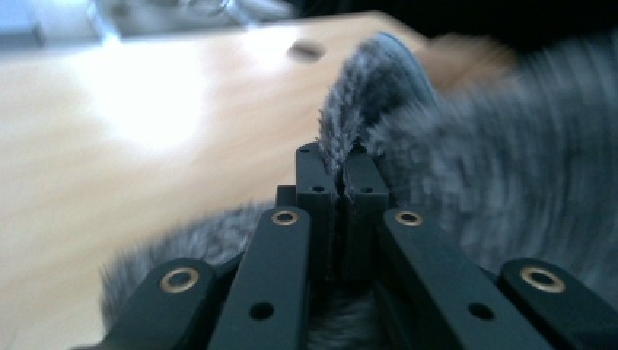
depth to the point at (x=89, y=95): 0.305 metres.
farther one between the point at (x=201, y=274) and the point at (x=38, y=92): The point at (x=38, y=92).
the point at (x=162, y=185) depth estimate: 0.250 metres.
